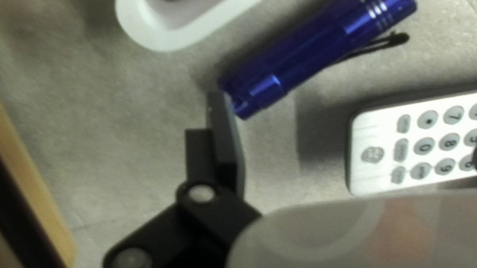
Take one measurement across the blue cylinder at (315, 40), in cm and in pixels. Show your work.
Actual span ~ 2.1 cm
Endpoints: (303, 23), (331, 63)
Span in the image = sqrt((331 - 303)**2 + (63 - 23)**2) = 49 px
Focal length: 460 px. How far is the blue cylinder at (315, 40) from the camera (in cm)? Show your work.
Distance = focal length * actual span / span in the image = 460 * 2.1 / 49 = 19.7 cm
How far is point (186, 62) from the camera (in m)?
0.22
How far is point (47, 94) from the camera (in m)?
0.22
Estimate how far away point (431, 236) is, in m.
0.07
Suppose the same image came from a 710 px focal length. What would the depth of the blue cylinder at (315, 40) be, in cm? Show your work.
Distance = focal length * actual span / span in the image = 710 * 2.1 / 49 = 30.4 cm
